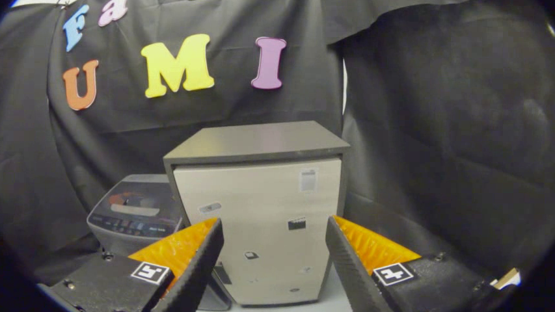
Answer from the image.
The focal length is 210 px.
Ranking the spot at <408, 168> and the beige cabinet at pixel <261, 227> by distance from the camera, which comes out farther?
spot at <408, 168>
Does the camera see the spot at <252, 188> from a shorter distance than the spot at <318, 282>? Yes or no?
Yes
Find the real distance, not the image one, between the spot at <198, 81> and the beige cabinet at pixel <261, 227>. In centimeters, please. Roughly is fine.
77
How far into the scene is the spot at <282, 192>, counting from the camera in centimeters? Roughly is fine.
37
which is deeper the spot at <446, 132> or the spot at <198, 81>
spot at <198, 81>
